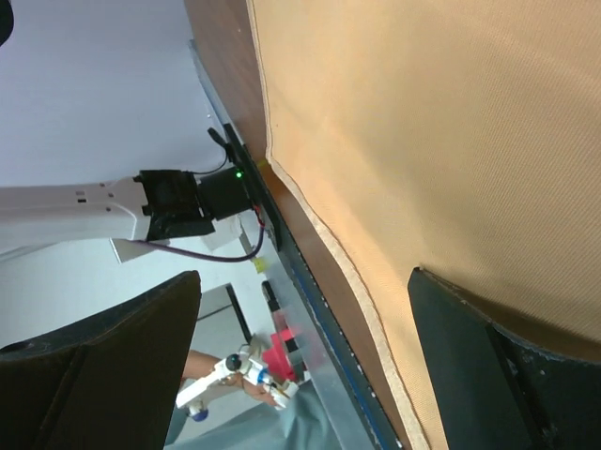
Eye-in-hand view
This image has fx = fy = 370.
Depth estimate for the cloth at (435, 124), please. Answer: 0.103 m
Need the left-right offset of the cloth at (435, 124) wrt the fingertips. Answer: 0.037 m to the right
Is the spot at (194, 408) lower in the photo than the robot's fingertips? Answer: yes
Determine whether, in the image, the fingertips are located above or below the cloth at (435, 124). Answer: below
